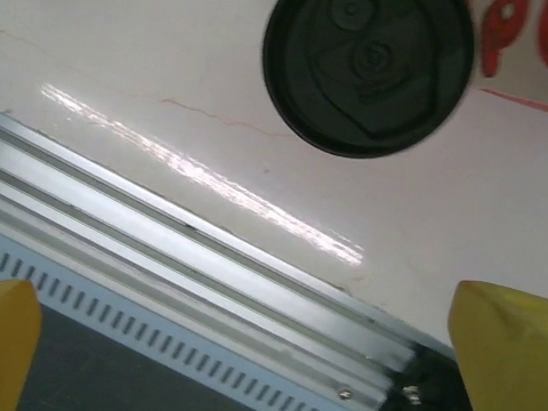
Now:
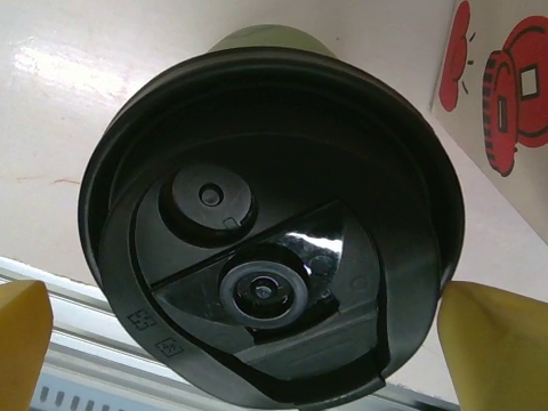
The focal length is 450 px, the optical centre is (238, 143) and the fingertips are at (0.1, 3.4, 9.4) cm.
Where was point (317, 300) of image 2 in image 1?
[399, 65]
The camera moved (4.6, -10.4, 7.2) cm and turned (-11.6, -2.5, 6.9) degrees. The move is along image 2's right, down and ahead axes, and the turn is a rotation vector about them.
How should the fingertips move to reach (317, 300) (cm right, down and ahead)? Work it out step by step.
Same point in image 1: (399, 65)
Lens distortion: small
Corrected for the turn = (399, 65) rotated by (11.6, 2.5, -6.9) degrees = (415, -58)
Shift in y = -58 − 300 = -358 px
Pixels from centre = -58 − 143 = -201 px
Depth = (focal length × move down − pixels from centre × move ahead) ÷ shift = (450 × (-10.4) − (-201) × 7.2) ÷ (-358) = (-4680 − (-1447.2)) ÷ (-358) = -3232.8 ÷ (-358) = 9.0 cm
Right of the camera = (x − centre x) × depth ÷ focal length = (317 − 238) × 9.0 ÷ 450 = 1.6 cm
Down from the camera = (y − centre y) × depth ÷ focal length = (300 − 143) × 9.0 ÷ 450 = 3.1 cm
Offset = (right, down, depth) − fingertips = (1.6, 3.1, 9.0) − (0.1, 3.4, 9.4) = (1.5, -0.3, -0.4) cm
Would the fingertips close on that exact spot? yes
